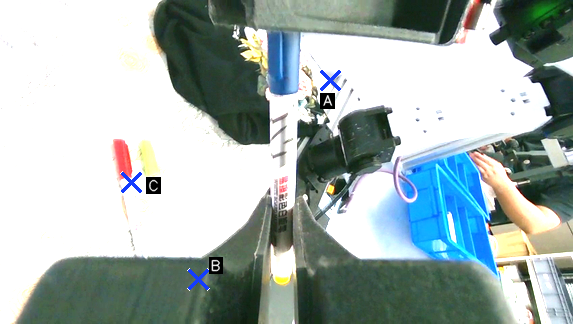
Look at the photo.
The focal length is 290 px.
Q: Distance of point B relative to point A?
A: 75.5 centimeters
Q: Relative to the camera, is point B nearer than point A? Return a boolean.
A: true
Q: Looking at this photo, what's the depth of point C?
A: 28.3 centimeters
